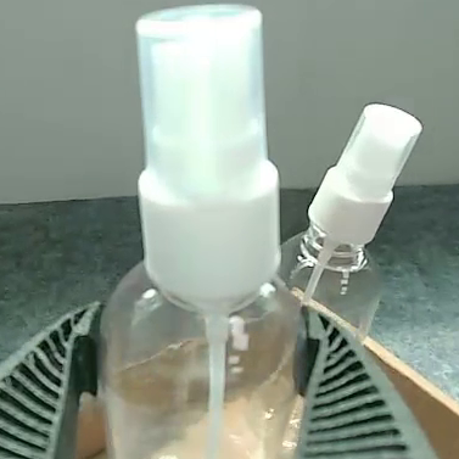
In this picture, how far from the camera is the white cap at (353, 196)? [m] 0.173 meters.
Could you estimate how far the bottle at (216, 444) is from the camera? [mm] 111 millimeters.
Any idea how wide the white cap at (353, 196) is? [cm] 1.8 centimeters.
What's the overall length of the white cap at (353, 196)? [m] 0.046 meters.
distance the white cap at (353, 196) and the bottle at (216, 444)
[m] 0.094 meters.
